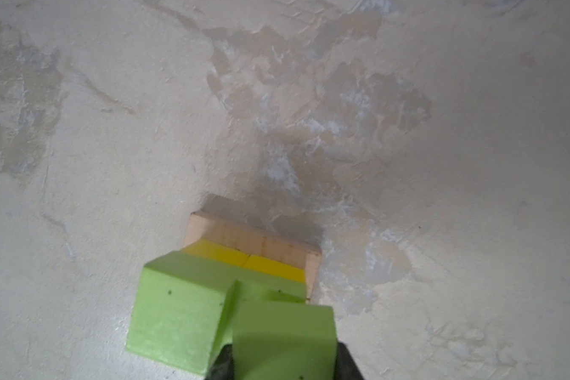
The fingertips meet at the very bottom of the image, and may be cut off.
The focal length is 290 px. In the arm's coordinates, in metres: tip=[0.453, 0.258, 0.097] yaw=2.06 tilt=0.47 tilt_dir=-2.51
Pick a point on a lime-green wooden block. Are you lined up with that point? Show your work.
Lime-green wooden block: pixel (286, 344)
Where the gripper would land: (279, 365)
Error right in the picture ≈ 0.002 m
Error up in the picture ≈ 0.010 m
Picture right, in the arm's axes = (cos(yaw), sin(yaw)) = (cos(2.06), sin(2.06)) = (-0.470, 0.883)
Picture up, in the arm's axes = (-sin(yaw), cos(yaw)) = (-0.883, -0.470)
Move = error right × picture right + error up × picture up = 0.002 × (-0.470, 0.883) + 0.010 × (-0.883, -0.470) = (-0.010, -0.003) m
New position = tip + move = (0.453, 0.258) + (-0.010, -0.003) = (0.443, 0.255) m
Length of the move = √((-0.010)² + (-0.003)²) = 0.010 m
Lined up (within 0.02 m)? 0.010 < 0.02, so yes
